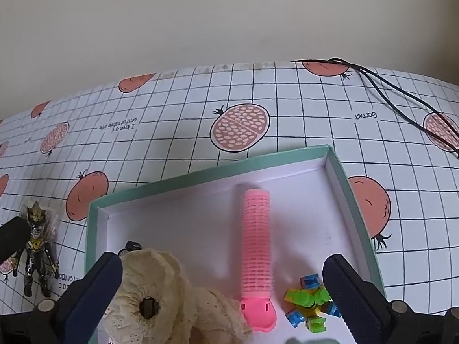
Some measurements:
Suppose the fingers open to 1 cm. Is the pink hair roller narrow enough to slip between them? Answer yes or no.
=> no
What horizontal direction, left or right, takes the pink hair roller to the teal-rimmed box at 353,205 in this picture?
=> right
